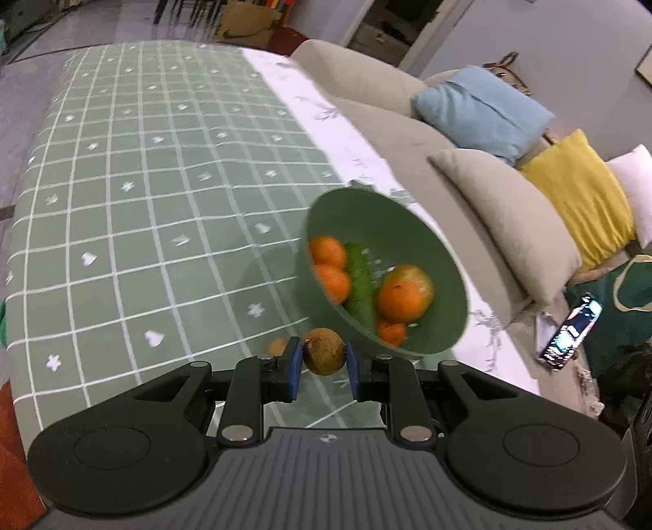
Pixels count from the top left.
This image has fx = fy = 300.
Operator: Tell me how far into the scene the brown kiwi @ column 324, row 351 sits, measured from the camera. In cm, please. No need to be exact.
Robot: Somewhere near 14 cm.
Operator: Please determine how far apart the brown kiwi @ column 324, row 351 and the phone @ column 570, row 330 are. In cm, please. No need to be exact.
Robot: It's about 53 cm.
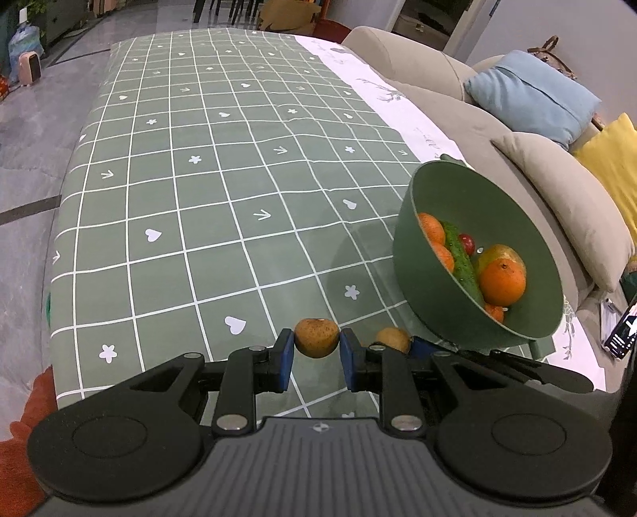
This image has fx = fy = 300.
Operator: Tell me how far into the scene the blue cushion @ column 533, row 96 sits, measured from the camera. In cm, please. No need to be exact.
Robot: Somewhere near 70 cm.
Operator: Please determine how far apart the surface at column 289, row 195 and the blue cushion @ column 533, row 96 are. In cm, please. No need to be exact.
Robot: It's about 102 cm.
